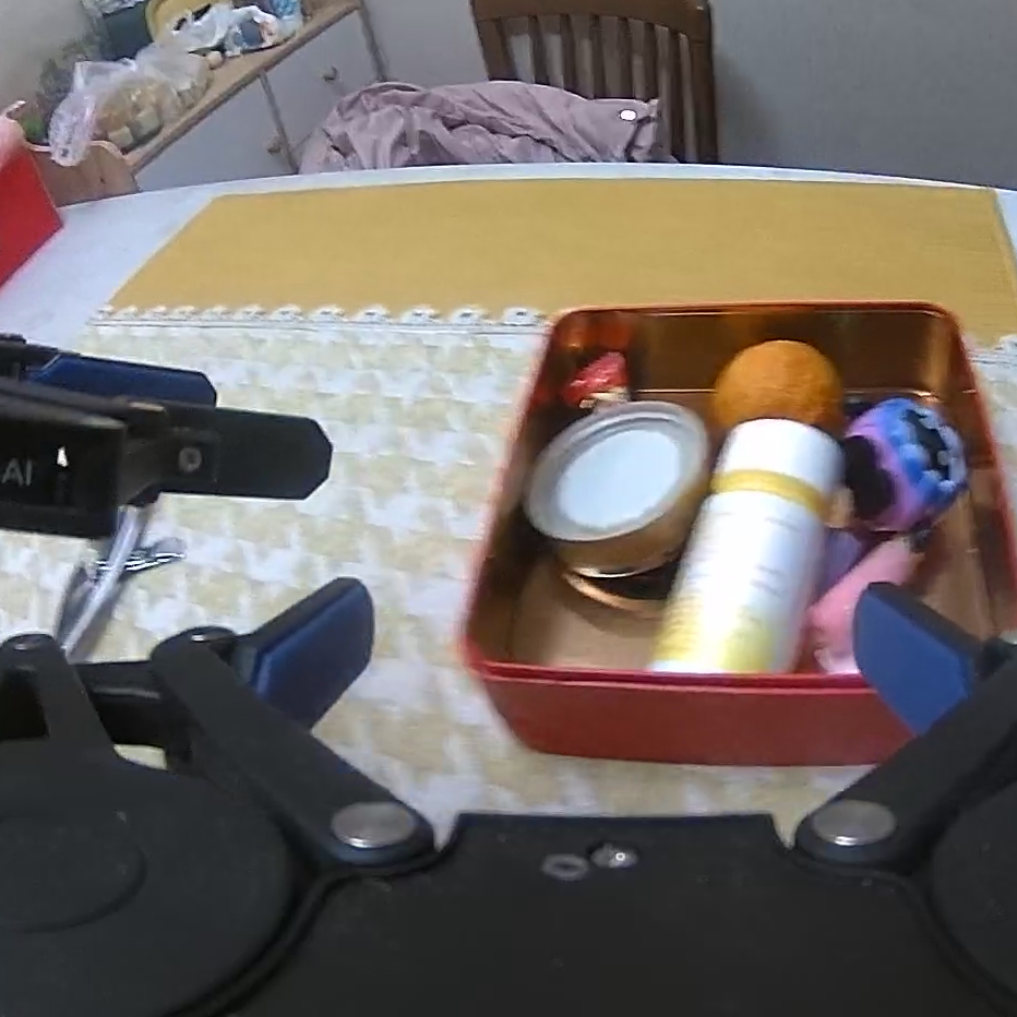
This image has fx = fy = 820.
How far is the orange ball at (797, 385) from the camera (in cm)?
34.0
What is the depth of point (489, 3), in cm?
113.6
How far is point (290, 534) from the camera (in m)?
0.372
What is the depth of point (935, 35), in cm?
105.4
